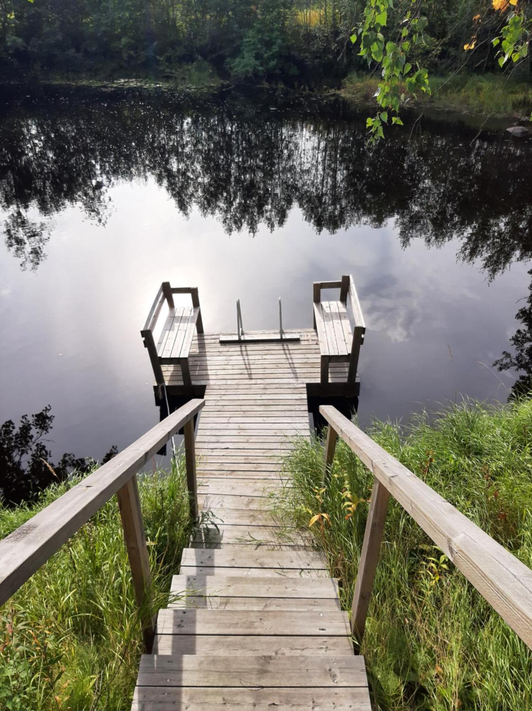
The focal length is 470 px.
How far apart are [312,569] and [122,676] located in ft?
4.57

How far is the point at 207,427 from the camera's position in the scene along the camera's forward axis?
6.31 metres

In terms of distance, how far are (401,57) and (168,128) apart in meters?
22.7

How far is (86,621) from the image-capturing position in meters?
2.60

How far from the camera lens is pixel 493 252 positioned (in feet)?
38.8

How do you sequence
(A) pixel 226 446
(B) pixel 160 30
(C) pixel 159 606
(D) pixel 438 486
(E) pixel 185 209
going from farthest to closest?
(B) pixel 160 30, (E) pixel 185 209, (A) pixel 226 446, (D) pixel 438 486, (C) pixel 159 606

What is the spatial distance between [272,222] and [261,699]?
13.6 meters

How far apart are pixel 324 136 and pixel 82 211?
1158 centimetres

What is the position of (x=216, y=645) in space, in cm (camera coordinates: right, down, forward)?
(-24, 144, 233)

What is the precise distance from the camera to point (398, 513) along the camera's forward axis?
3.29 m

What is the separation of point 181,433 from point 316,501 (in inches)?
139

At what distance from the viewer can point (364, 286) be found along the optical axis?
1080 cm

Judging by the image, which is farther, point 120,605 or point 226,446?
point 226,446

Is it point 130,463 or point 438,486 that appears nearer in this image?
point 130,463

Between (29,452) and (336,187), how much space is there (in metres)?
13.3

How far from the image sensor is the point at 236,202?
15.6 meters

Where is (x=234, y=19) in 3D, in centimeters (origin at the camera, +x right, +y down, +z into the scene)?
(-214, -2253, 3127)

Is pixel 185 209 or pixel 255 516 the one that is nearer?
pixel 255 516

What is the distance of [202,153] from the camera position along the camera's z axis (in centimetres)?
1964

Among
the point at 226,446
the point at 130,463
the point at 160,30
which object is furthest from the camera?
the point at 160,30

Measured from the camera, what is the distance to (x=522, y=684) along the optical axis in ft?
6.83

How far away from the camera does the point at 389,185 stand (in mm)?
15852

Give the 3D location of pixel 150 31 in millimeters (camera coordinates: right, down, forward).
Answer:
(-8142, -22905, 33000)
